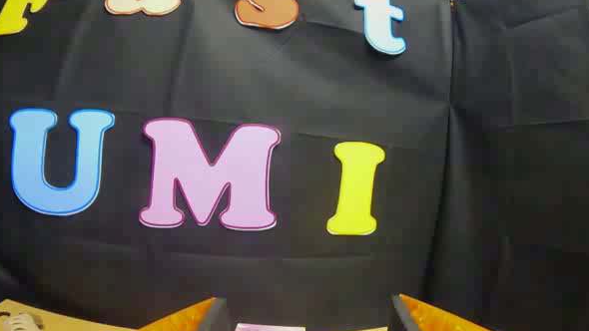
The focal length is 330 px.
**Question:** Length of the straight line joining the surface at (360, 256) and the surface at (390, 272)?
a: 29 centimetres
b: 14 centimetres
c: 60 centimetres
**Answer:** b

**Question:** From the camera, how far is the surface at (107, 216)?
a: 75 centimetres
b: 111 centimetres
**Answer:** a

**Question:** In this picture, how far from the camera is the surface at (360, 256)?
a: 204 centimetres
b: 94 centimetres
**Answer:** b

**Question:** distance camera the surface at (390, 272)
a: 48 centimetres
b: 12 centimetres
c: 97 centimetres
d: 24 centimetres
**Answer:** c

**Question:** Depth order question: does the surface at (319, 306) come after the surface at (94, 231) going away from the camera?
a: Yes
b: No
**Answer:** a

**Question:** Which has the larger depth value, the surface at (404, 232) or the surface at (183, 20)?
a: the surface at (183, 20)
b: the surface at (404, 232)
**Answer:** b

